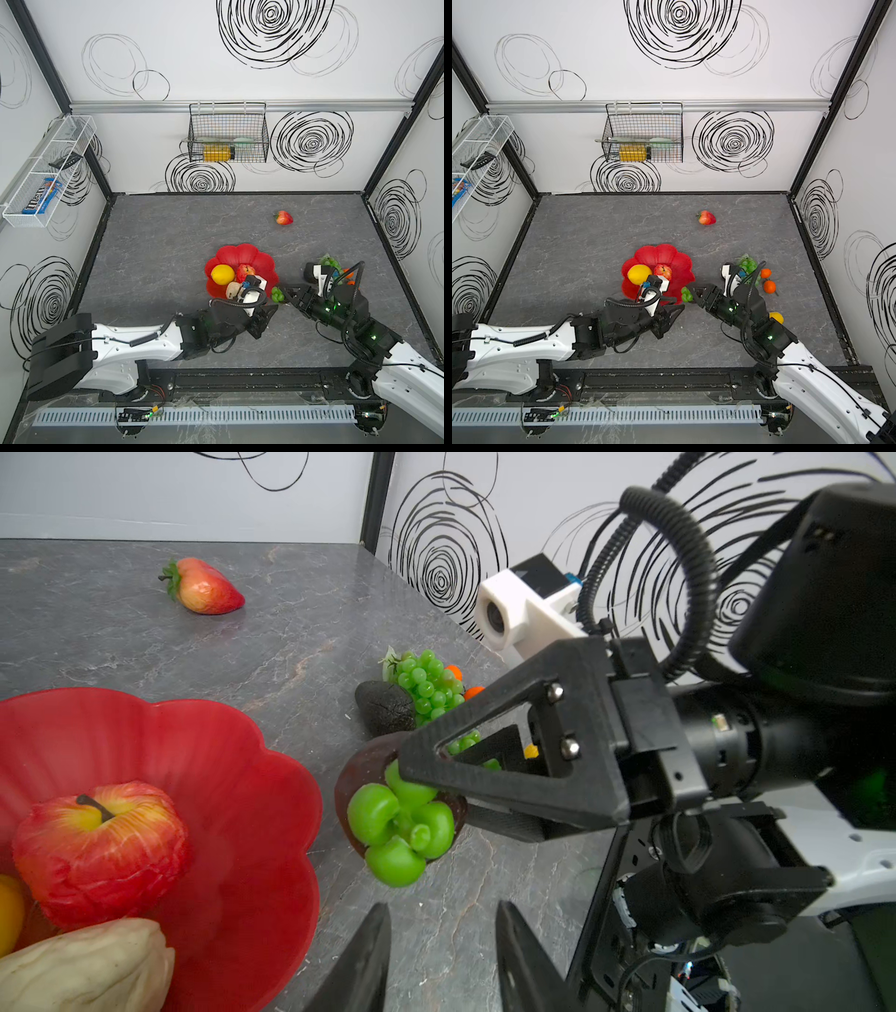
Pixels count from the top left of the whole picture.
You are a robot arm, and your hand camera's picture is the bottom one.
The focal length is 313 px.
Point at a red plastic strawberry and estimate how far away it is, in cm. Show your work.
Pixel: (209, 586)
Endpoints: (187, 608), (216, 569)
Apparent span = √((216 - 187)² + (608 - 569)²) = 49 px
Physical span ≈ 5.4 cm
Depth = focal length × physical span / apparent span = 313 × 5.4 / 49 = 34.5 cm
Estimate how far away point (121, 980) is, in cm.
13.8
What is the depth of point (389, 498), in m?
0.689
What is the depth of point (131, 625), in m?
0.336
